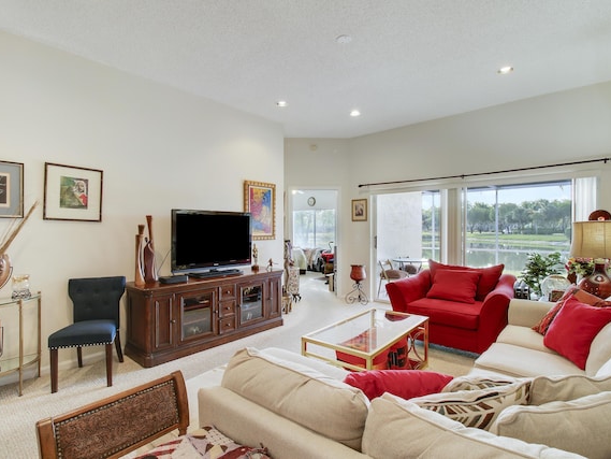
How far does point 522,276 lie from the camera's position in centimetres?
399

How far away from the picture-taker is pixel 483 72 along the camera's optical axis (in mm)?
3483

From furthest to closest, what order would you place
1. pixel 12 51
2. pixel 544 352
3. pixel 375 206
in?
pixel 375 206 > pixel 12 51 > pixel 544 352

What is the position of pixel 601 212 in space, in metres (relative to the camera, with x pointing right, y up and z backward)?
(3.33, 0.19, -3.72)

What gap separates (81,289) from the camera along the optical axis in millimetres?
2975

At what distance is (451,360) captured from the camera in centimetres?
326

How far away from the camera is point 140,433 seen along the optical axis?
1249mm

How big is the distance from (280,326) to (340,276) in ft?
6.57

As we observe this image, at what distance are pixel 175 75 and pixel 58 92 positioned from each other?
1.10m

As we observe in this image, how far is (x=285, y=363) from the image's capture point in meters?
1.22

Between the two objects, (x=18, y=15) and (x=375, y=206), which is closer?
(x=18, y=15)

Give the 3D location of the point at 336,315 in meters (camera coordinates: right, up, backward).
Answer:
(0.47, -1.30, -4.91)

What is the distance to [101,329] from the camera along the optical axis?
2.69 metres

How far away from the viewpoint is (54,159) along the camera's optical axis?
9.66ft

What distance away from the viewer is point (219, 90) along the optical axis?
12.7ft

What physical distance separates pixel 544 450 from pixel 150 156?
153 inches

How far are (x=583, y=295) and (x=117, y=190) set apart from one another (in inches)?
167

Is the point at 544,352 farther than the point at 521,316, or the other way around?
the point at 521,316

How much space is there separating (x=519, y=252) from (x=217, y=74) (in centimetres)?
442

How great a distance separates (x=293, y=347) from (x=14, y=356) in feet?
8.25

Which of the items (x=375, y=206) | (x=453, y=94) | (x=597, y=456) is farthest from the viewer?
(x=375, y=206)

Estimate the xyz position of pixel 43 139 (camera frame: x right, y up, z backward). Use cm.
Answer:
(-238, 82, -288)

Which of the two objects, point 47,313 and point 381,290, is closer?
point 47,313
